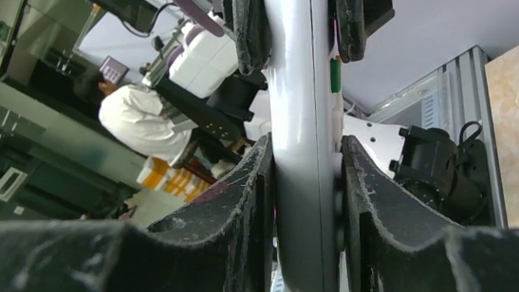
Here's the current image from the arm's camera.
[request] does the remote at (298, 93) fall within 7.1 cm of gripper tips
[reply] Yes.
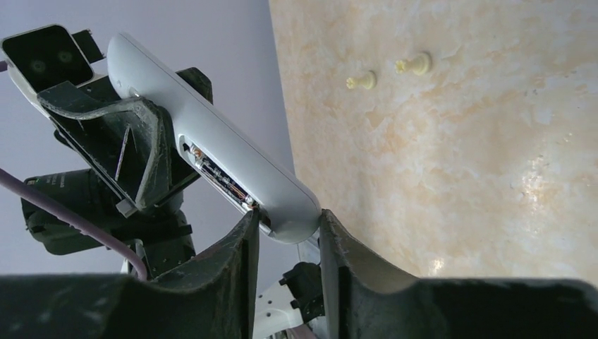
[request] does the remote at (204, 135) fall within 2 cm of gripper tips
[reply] No.
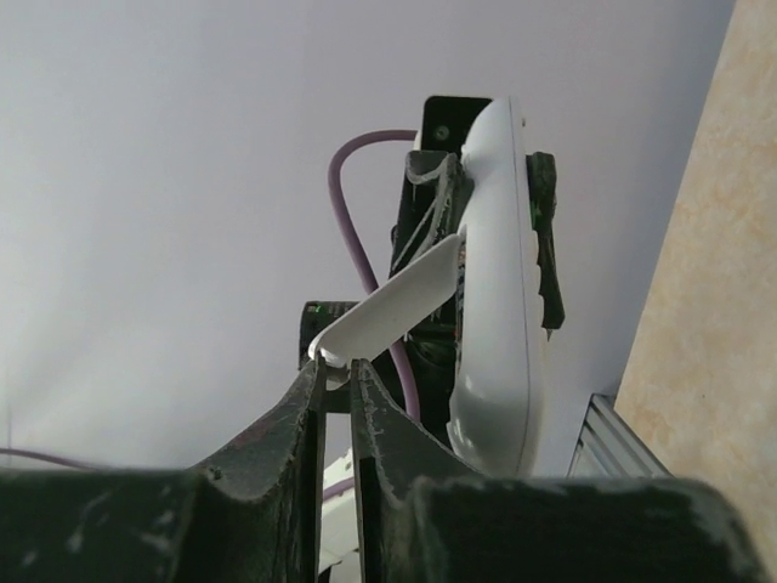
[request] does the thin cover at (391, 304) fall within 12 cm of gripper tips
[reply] Yes.
